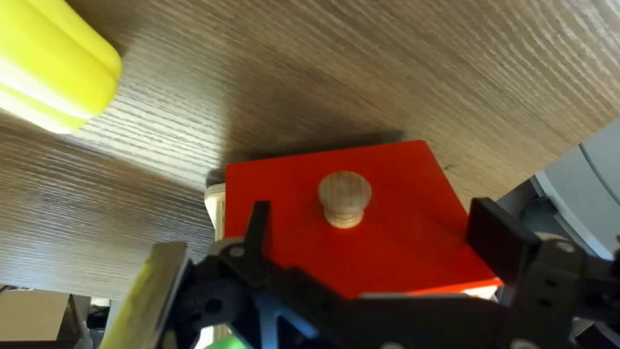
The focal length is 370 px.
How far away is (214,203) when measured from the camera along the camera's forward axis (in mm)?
233

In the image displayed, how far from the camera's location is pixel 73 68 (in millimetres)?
140

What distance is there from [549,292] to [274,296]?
0.216 feet

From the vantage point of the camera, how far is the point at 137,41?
16.9 cm

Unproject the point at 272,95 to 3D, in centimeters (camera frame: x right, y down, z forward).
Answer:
(-2.0, -4.3, 19.8)

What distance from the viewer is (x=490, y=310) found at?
3.55 inches

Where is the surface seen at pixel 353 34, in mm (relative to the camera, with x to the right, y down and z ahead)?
(21, -69, 179)

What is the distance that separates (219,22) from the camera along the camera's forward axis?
16.7 centimetres

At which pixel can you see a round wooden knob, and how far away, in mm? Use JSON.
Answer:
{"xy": [344, 198], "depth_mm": 166}

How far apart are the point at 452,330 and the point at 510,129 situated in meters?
0.195

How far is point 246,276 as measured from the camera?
0.102 metres

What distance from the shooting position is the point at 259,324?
0.326ft

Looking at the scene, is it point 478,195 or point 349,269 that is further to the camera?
point 478,195

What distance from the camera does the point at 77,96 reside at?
0.144 meters

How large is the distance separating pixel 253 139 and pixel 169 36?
0.240 feet

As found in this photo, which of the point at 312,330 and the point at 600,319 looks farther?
the point at 600,319

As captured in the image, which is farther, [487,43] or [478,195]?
[478,195]
